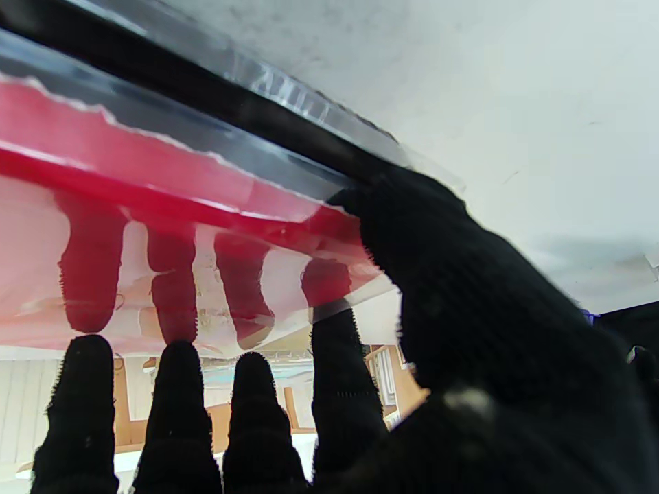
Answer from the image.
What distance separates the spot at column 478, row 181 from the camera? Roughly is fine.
About 20 centimeters
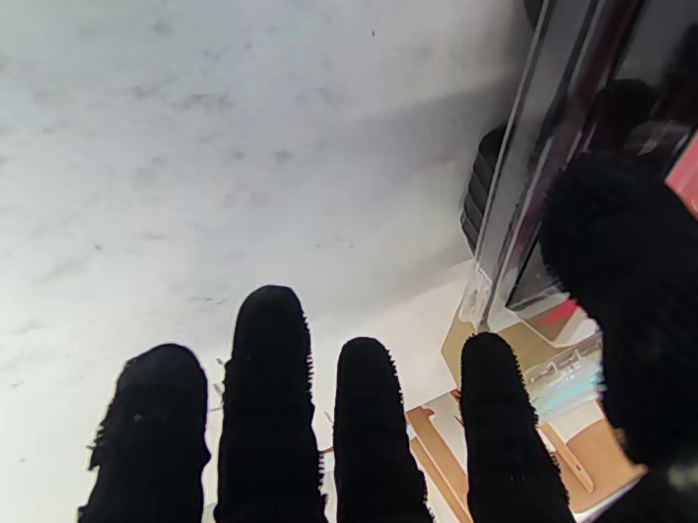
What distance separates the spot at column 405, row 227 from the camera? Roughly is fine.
About 19 centimeters
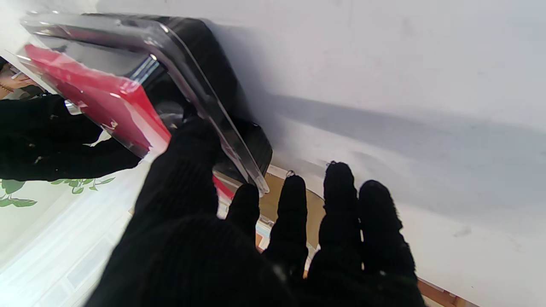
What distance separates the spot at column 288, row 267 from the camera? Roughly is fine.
About 10 centimeters
